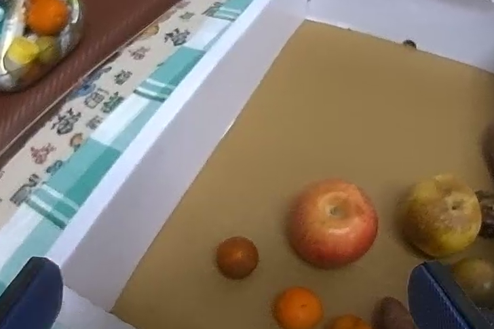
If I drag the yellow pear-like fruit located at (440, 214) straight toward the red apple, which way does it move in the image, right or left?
Left.
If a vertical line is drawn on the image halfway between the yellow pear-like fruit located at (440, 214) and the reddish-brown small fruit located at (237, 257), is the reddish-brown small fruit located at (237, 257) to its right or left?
Left.
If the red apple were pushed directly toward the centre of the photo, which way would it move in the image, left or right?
Left.
